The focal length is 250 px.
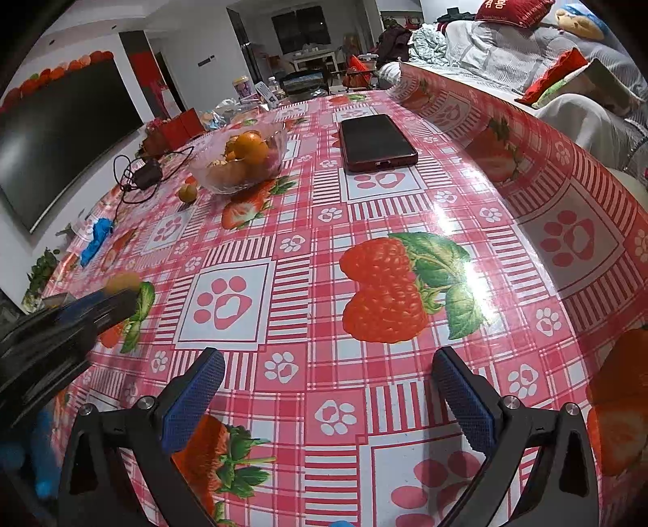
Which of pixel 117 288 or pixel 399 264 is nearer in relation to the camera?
pixel 399 264

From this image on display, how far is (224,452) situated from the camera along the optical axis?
101 millimetres

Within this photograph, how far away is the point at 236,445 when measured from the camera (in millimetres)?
103

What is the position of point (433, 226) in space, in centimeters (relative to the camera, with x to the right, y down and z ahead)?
(7.6, -3.6, 16.5)

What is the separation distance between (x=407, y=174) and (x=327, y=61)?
5.864m

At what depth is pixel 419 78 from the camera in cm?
33.3

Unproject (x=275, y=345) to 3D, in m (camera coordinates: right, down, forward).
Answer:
(-0.030, 0.039, 0.138)

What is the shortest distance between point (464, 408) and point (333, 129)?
0.380 meters

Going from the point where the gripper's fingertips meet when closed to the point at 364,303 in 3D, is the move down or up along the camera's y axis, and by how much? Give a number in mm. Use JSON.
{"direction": "up", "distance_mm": 22}

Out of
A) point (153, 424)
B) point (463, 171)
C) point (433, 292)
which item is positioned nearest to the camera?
point (153, 424)

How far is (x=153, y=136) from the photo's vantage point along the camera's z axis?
1.713m

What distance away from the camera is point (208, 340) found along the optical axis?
148 mm

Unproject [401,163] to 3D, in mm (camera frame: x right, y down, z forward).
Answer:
(75, -113, 224)

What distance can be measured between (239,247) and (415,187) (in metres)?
0.159

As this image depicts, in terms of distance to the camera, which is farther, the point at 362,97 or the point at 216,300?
the point at 362,97

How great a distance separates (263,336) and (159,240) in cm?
21.5

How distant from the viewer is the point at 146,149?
178.4 centimetres

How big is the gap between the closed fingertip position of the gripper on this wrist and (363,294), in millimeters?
37

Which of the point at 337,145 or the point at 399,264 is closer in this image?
the point at 399,264

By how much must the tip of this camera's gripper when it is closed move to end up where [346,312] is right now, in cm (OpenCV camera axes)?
(1.0, -1.6, 1.2)

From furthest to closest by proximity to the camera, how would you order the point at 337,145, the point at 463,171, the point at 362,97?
1. the point at 362,97
2. the point at 337,145
3. the point at 463,171

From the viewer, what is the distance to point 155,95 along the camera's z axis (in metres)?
2.089

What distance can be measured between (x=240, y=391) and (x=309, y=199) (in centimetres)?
16.8

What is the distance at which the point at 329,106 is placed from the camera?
0.433m

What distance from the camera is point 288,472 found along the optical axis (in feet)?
0.301

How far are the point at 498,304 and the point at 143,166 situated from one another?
2.127ft

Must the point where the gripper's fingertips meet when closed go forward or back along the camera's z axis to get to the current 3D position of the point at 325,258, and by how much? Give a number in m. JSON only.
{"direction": "forward", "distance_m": 0.040}
